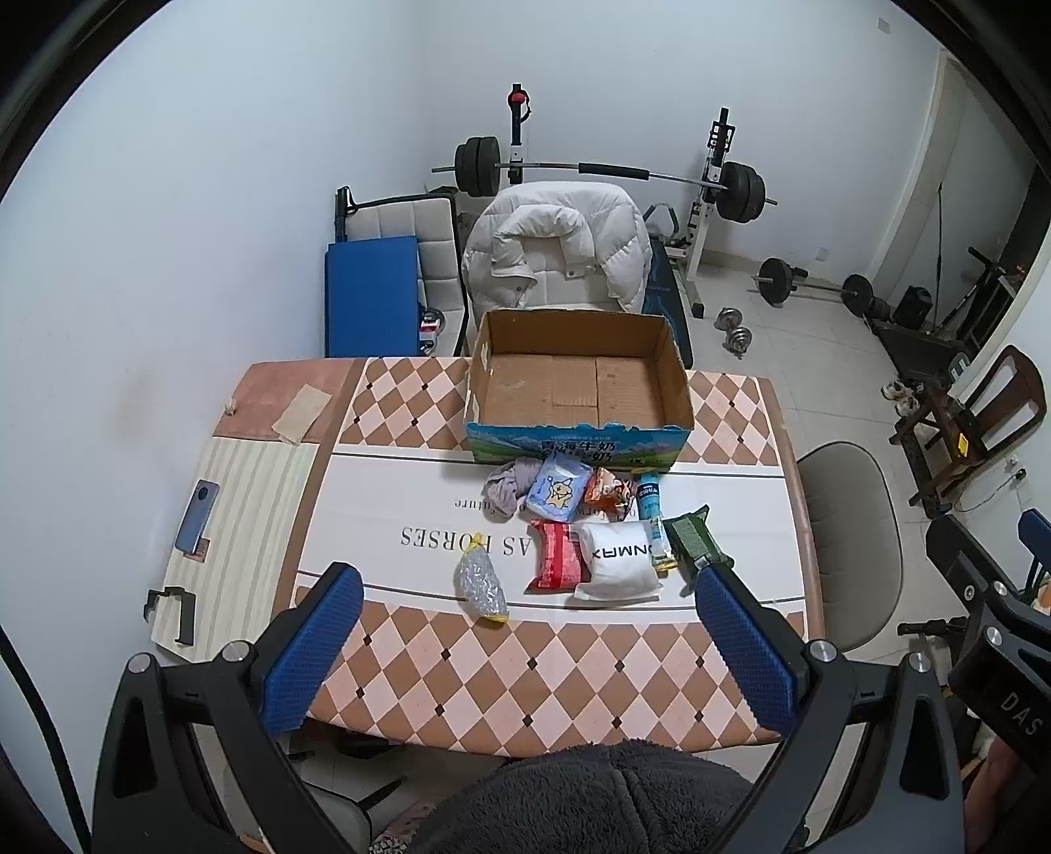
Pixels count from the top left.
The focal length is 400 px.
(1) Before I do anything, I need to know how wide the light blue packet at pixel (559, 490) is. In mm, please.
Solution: Just about 71 mm.
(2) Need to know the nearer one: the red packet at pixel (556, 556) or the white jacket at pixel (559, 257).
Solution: The red packet is nearer.
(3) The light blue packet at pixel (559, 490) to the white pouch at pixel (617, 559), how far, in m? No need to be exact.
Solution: They're about 0.13 m apart.
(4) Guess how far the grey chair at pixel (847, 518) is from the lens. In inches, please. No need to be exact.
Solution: Estimated at 20 in.
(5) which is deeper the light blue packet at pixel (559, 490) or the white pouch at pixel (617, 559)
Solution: The light blue packet sits farther back.
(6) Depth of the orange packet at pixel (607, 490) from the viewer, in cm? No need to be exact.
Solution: 55 cm or so.
